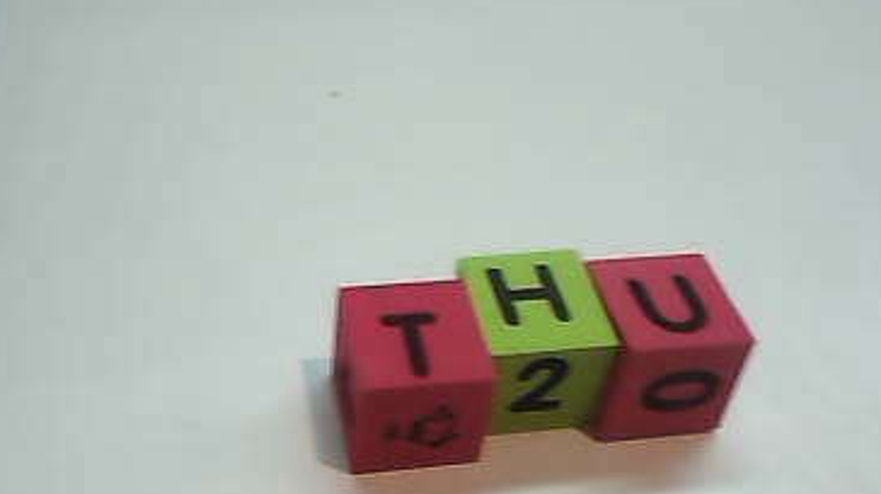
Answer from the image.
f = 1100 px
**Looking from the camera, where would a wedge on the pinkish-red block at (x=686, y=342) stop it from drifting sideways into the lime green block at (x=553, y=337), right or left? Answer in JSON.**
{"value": "left"}

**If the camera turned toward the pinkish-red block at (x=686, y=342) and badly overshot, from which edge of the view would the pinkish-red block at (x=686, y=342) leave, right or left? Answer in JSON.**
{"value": "left"}

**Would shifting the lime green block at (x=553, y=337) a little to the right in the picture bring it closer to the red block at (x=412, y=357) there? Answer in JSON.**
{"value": "no"}

